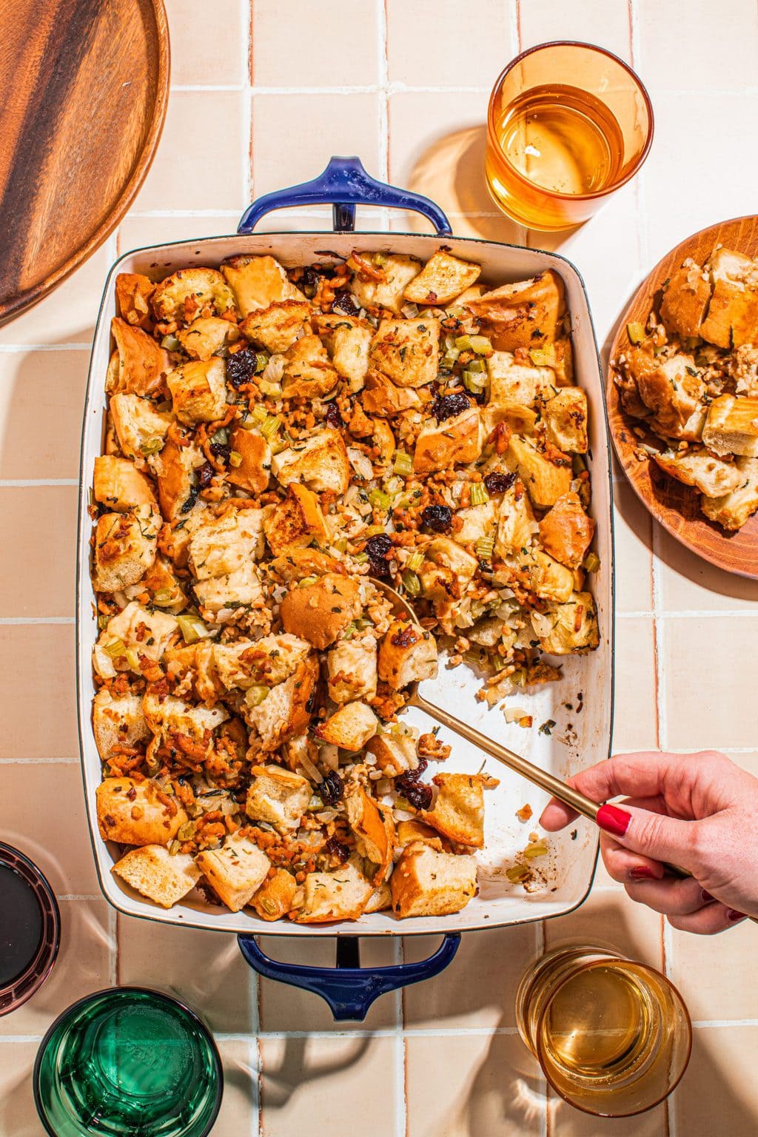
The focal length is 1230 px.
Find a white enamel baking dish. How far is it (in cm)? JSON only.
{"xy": [447, 688], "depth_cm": 61.9}
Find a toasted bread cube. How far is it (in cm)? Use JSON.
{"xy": [522, 313], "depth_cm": 58.9}
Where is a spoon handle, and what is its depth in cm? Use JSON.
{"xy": [513, 759], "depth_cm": 55.1}
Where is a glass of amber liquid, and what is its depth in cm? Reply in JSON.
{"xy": [565, 133], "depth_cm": 64.8}
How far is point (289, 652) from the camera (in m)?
0.553
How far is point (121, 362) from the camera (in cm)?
58.1
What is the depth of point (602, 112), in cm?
63.6
